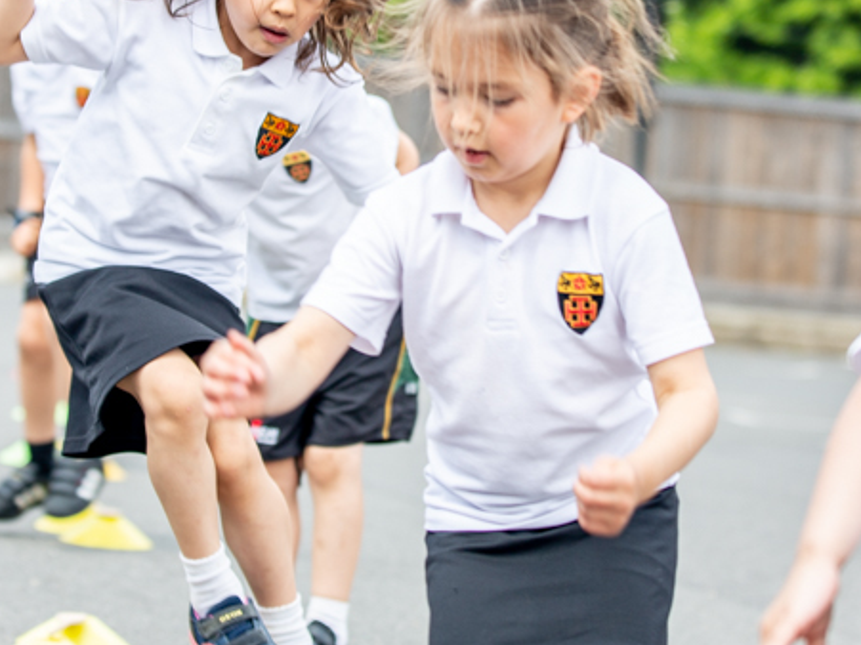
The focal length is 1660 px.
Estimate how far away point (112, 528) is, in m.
5.36
